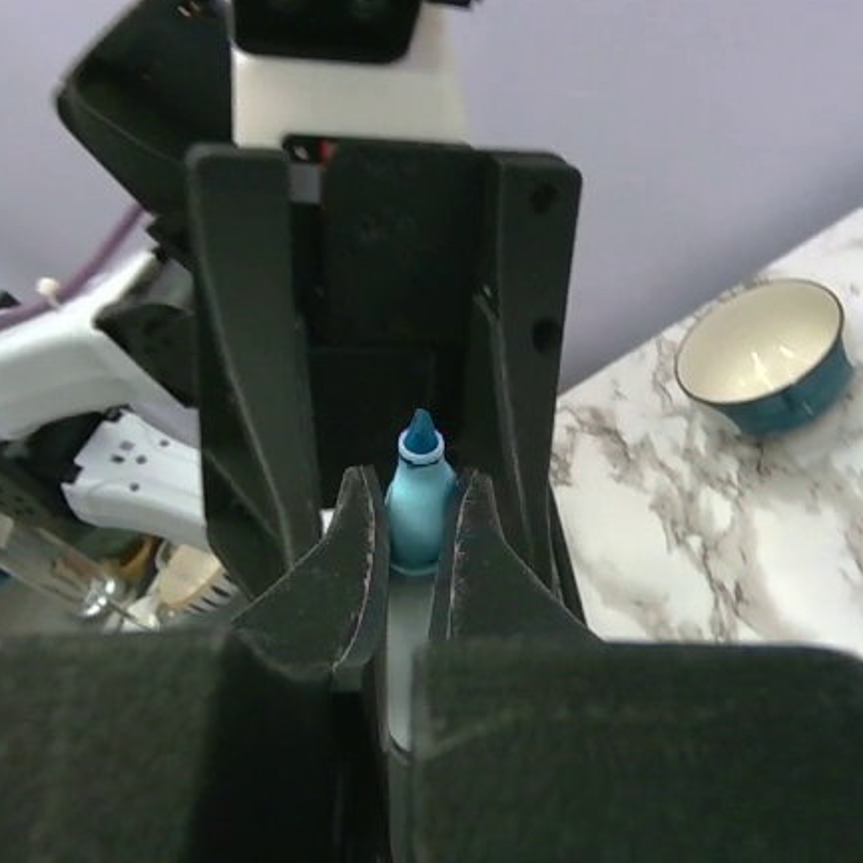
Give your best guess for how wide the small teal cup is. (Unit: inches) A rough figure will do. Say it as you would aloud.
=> four inches
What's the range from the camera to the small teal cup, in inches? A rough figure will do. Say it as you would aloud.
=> twenty-one inches
